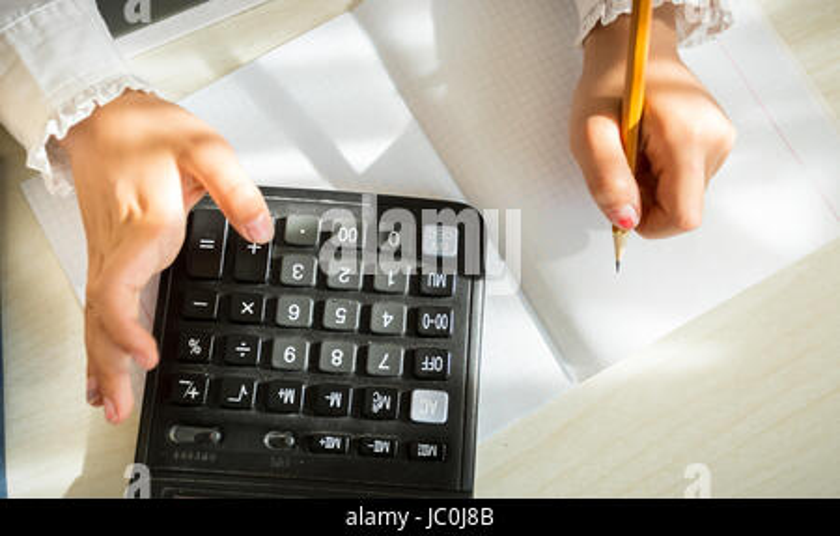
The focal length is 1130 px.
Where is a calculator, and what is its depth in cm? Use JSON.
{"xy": [320, 353], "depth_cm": 52.6}
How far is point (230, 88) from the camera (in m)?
0.565
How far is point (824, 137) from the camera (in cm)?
56.9
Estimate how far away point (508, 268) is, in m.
0.560
